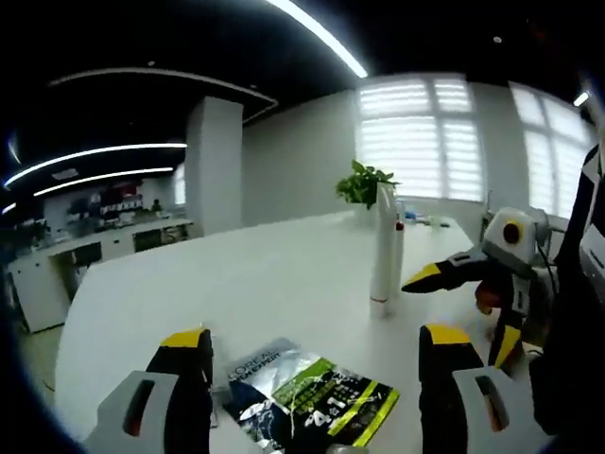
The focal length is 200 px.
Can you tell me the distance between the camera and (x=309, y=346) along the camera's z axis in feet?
0.726

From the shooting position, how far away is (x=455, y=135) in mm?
1795

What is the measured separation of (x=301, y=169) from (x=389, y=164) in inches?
57.74

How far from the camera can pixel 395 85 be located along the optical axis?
2033 millimetres

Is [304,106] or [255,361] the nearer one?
[255,361]

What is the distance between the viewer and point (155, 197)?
4302mm

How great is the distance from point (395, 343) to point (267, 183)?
12.528 feet

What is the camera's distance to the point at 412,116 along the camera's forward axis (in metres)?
2.052

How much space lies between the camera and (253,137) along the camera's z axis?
3752mm

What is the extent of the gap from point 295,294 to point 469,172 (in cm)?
262.1

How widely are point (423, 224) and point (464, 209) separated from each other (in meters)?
1.418

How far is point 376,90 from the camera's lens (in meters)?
2.208

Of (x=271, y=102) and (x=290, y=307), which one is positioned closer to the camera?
(x=290, y=307)

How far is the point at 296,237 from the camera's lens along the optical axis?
858 mm

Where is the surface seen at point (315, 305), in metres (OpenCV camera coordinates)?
(0.006, 0.109, 0.320)

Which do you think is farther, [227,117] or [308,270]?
[227,117]

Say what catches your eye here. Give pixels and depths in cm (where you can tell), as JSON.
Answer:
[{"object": "white table", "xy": [236, 285], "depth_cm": 39.9}, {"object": "tall white bottle", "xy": [384, 255], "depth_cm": 25.1}, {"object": "red cap", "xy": [400, 227]}, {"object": "potted green plant", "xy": [364, 183], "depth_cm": 111.8}]

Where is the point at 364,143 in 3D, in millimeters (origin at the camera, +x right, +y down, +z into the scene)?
(742, -1344, 2523)
